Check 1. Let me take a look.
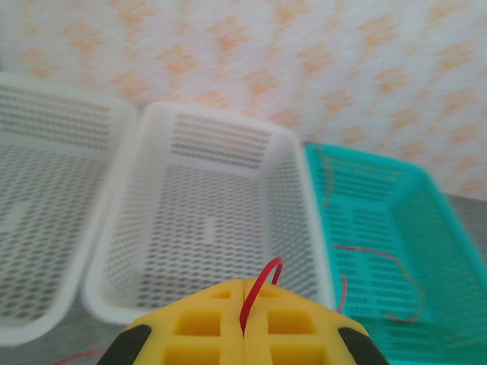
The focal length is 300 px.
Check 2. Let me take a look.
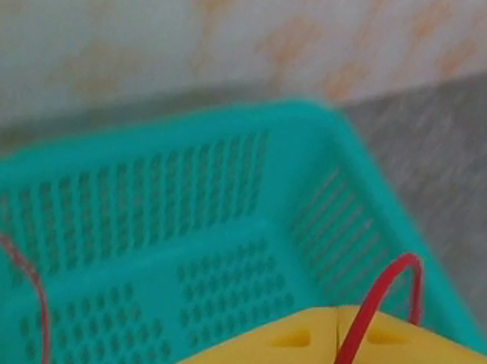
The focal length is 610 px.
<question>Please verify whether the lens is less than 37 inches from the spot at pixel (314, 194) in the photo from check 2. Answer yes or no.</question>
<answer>yes</answer>
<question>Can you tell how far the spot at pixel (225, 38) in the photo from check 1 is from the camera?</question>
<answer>17.8 inches</answer>
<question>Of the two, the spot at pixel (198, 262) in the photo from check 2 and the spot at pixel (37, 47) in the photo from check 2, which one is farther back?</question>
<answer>the spot at pixel (198, 262) in the photo from check 2</answer>
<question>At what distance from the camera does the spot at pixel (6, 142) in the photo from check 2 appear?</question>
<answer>16.4 inches</answer>
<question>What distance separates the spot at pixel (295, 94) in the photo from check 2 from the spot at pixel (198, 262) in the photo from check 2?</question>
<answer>6.6 inches</answer>
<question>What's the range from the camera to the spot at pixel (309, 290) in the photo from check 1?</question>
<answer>14.3 inches</answer>
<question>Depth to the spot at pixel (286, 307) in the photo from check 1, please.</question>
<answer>2.8 inches</answer>
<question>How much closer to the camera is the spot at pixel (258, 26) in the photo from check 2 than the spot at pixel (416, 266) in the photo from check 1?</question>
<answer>3.8 inches</answer>
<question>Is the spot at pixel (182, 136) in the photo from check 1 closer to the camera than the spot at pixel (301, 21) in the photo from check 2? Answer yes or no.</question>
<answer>no</answer>
